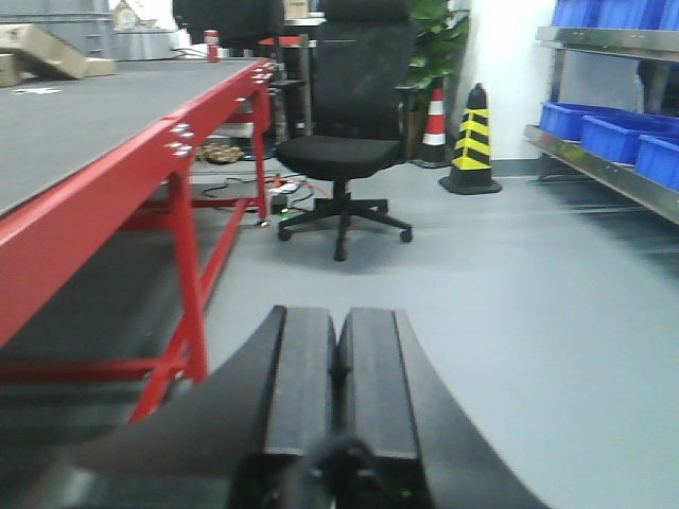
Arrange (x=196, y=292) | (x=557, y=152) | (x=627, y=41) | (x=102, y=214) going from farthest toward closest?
(x=557, y=152), (x=627, y=41), (x=196, y=292), (x=102, y=214)

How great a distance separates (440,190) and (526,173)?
2.073 ft

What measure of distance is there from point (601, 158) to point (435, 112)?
49.37 inches

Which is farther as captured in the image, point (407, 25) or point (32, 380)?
point (407, 25)

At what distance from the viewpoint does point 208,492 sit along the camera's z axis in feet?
0.21

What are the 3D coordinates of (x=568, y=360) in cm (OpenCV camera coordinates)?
(71.6, 38.6, 157.1)

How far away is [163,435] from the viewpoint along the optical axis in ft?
0.25

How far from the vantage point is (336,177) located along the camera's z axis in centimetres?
213.6

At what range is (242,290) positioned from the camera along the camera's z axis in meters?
2.02

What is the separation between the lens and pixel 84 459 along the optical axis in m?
0.07

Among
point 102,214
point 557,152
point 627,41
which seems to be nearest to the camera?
point 102,214

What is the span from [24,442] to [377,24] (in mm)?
2104

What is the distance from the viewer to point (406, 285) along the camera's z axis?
2019 mm

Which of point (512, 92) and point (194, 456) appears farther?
point (512, 92)

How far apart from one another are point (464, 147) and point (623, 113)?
0.86m

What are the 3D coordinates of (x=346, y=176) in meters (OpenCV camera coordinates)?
(0.076, -0.220, 2.116)

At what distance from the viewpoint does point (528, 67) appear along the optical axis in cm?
307.9

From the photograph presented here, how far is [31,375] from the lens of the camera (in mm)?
1408

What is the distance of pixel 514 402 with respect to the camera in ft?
4.59

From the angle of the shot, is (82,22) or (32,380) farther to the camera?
(82,22)

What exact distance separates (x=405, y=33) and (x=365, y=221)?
0.91m

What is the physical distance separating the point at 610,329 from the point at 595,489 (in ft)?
2.39

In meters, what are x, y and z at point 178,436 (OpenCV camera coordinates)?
(-0.021, 0.029, 0.075)
